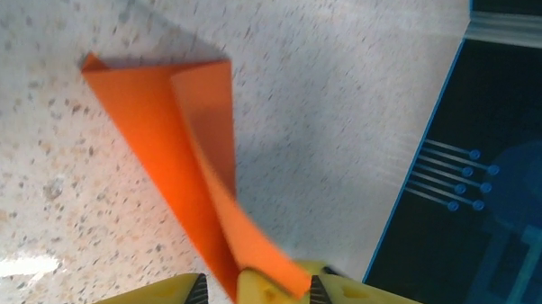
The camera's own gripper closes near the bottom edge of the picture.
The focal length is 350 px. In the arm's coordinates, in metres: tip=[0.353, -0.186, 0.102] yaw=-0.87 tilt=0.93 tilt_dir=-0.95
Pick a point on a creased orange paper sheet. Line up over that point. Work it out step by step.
Creased orange paper sheet: at (170, 111)
Going straight down, the gripper lands at: (79, 178)
Error right in the image ~ 0.047 m
Error up in the image ~ 0.014 m
Image right, in the arm's axes = (cos(yaw), sin(yaw)) = (cos(-0.87), sin(-0.87)) = (0.645, -0.764)
Image up, in the arm's axes = (-sin(yaw), cos(yaw)) = (0.764, 0.645)
Move = error right * image right + error up * image up = 0.047 * (0.645, -0.764) + 0.014 * (0.764, 0.645) = (0.041, -0.027) m
New position = tip + move = (0.353, -0.186) + (0.041, -0.027) = (0.394, -0.213) m
Distance to move = sqrt(0.041**2 + (-0.027)**2) = 0.049 m
Lined up already (within 0.02 m)? 0.049 >= 0.02, so no
